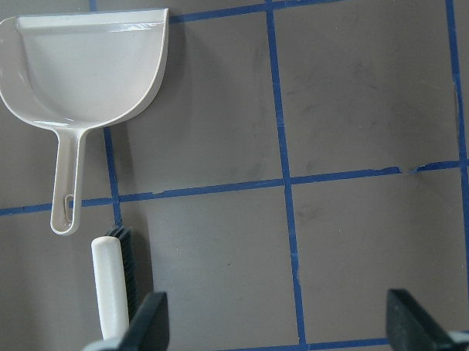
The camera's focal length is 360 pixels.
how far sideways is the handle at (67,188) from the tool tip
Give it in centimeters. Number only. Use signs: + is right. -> -23.9
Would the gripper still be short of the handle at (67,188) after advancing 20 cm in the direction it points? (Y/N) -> Y
